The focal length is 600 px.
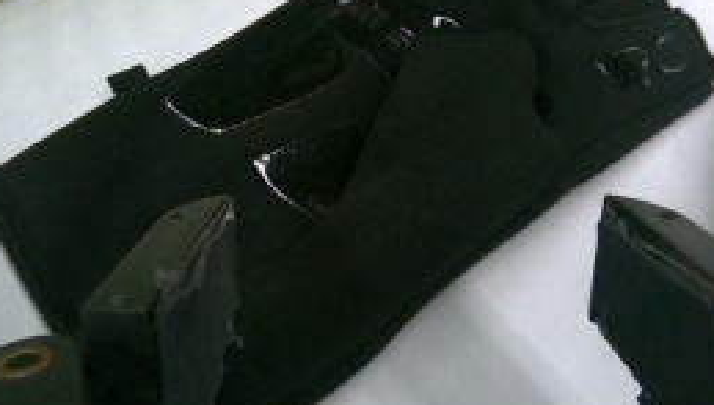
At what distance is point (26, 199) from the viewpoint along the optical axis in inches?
5.24

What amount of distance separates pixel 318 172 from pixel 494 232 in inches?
1.66

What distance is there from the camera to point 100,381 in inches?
2.68

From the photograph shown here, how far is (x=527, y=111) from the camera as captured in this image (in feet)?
0.46

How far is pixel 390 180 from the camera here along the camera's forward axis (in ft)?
0.42

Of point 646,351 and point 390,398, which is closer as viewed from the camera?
point 646,351

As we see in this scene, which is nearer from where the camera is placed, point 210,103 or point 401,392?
point 401,392

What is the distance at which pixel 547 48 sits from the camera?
0.512 feet

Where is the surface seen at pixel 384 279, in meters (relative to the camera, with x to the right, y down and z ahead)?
(0.005, 0.015, 0.116)

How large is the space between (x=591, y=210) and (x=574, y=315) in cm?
2.8

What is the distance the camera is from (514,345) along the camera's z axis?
136mm

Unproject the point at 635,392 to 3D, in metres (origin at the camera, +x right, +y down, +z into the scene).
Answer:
(0.062, 0.042, 0.131)

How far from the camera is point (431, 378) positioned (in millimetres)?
132

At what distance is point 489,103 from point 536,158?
1.8 centimetres

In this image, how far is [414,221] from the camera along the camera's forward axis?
122 mm

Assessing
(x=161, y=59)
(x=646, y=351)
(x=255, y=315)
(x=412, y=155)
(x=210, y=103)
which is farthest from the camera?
(x=161, y=59)

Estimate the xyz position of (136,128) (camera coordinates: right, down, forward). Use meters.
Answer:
(-0.054, -0.018, 0.146)

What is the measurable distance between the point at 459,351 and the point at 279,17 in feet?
0.34

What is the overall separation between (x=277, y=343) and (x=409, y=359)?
37 millimetres

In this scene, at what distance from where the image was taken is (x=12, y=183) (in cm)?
13.7

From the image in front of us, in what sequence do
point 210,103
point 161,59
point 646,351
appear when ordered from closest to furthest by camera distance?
point 646,351 → point 210,103 → point 161,59

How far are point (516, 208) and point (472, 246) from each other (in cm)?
1.4
